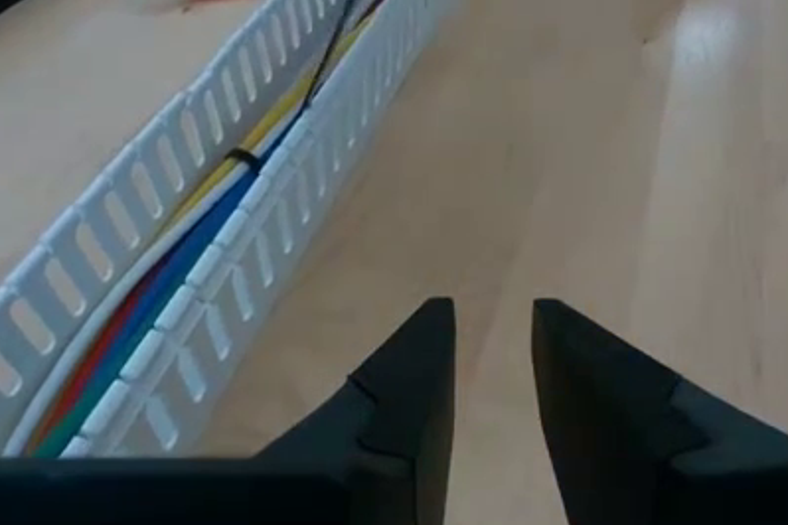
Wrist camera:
**Question:** Tell me whether the slotted white channel is above or below the gripper axis in the wrist view, and how far. Use millimetres. A rough figure will do.
**Answer:** 44mm down

**Question:** Does the slotted white channel appear on the left or right relative to the tool tip?
**Answer:** Left

**Question:** What distance along the pointing axis separates the jaws from the slotted white channel (millimetres)? A rough figure will do.
**Answer:** Approximately 32mm

